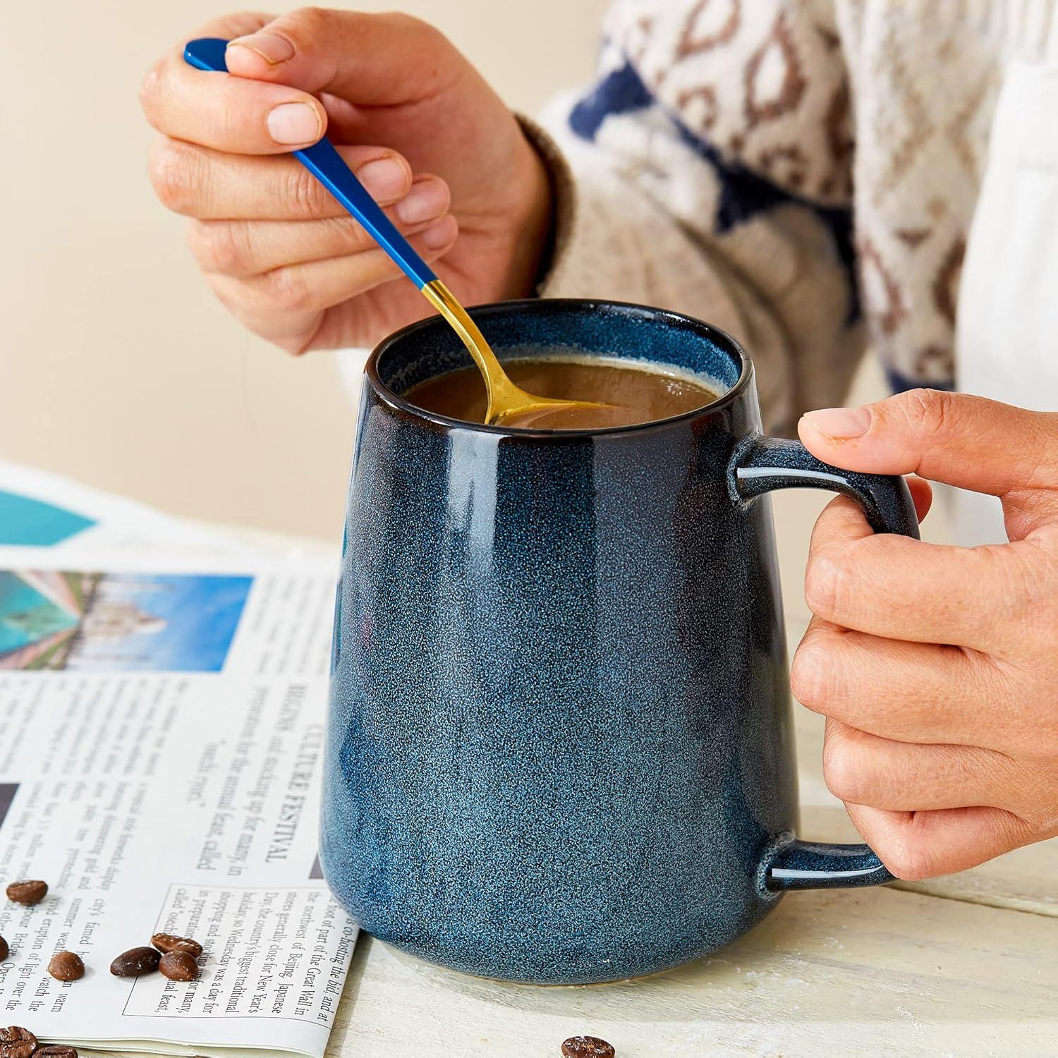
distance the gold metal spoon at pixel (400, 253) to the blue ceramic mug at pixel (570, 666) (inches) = 5.3
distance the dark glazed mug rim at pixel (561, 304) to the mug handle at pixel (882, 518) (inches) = 3.7
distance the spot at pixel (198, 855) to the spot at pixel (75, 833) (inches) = 1.3
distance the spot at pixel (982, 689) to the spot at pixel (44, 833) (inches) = 8.7
